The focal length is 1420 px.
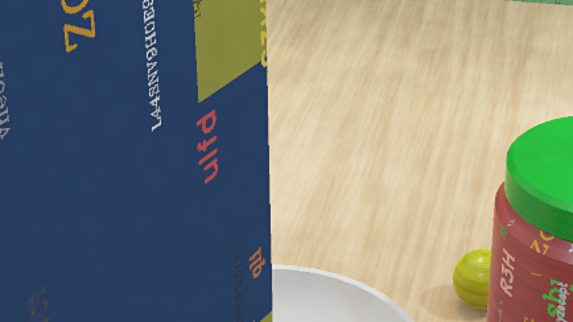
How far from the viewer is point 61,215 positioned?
0.29m

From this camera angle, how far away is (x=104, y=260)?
308mm

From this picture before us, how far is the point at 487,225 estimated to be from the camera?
2.197 feet

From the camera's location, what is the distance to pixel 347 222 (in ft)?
2.21

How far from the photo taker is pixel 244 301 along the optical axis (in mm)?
365

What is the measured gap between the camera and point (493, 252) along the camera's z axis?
513 mm

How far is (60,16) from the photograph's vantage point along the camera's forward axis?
271 millimetres

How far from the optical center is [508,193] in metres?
0.50
